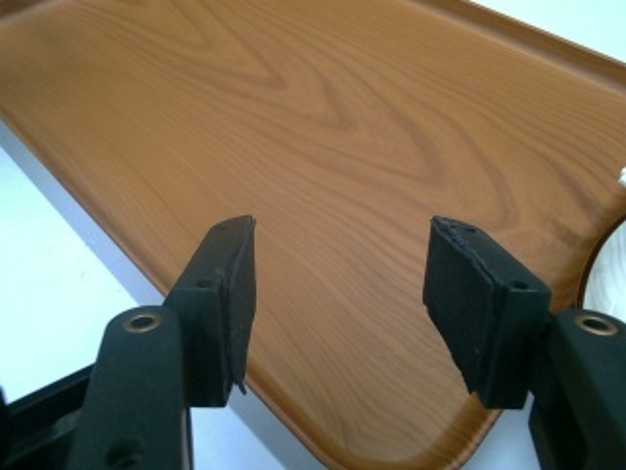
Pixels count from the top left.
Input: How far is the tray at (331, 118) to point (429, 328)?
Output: 123 mm
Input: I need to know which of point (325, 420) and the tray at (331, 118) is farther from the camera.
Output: The tray at (331, 118)
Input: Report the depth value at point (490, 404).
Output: 78 mm
